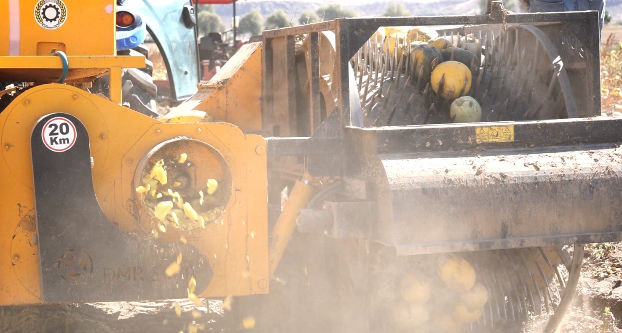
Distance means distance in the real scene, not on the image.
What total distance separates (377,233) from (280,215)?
3.24ft

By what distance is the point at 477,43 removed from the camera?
376 inches

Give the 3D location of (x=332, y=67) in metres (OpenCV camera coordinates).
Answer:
(0.11, -0.52, 7.54)

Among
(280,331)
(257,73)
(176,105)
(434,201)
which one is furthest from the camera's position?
(176,105)

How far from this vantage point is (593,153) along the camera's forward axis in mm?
6555

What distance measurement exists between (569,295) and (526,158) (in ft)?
3.33

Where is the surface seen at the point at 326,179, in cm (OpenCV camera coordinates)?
(8, 7, 747)

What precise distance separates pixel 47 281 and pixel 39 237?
0.19 m

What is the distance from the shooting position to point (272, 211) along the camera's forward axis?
31.6 feet

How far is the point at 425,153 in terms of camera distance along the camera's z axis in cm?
649

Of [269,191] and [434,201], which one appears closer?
[434,201]

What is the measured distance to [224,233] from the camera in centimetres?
642

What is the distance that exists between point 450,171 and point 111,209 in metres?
1.48

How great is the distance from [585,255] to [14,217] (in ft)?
17.9

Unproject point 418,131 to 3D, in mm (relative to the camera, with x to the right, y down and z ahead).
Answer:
(492, -162, 6512)

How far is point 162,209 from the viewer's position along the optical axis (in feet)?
20.1

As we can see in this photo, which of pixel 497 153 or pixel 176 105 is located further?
pixel 176 105

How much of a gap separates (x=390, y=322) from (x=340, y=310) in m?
0.95

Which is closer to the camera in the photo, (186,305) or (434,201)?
(434,201)

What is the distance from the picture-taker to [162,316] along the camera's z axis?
27.0ft

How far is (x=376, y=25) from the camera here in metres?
6.82

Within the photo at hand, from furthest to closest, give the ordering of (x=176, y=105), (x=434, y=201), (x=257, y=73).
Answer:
(x=176, y=105) → (x=257, y=73) → (x=434, y=201)

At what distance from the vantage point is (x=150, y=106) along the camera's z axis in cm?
1241
